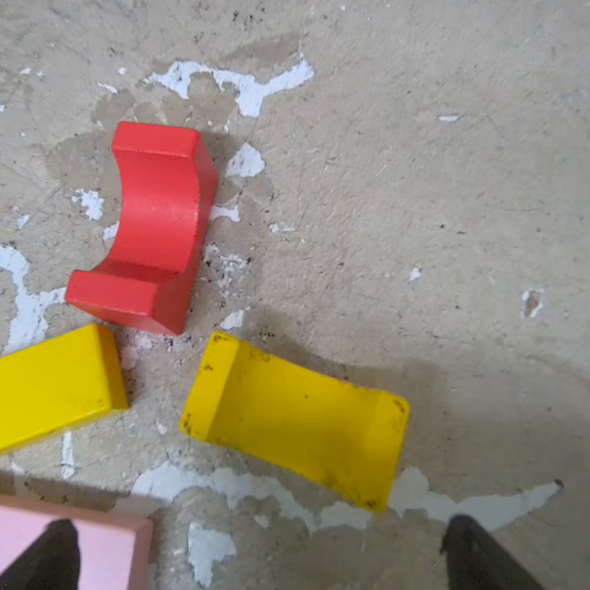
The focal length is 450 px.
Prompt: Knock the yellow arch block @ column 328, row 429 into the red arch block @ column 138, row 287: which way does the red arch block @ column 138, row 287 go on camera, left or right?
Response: left

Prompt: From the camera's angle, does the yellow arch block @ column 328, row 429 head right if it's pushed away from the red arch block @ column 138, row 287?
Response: yes

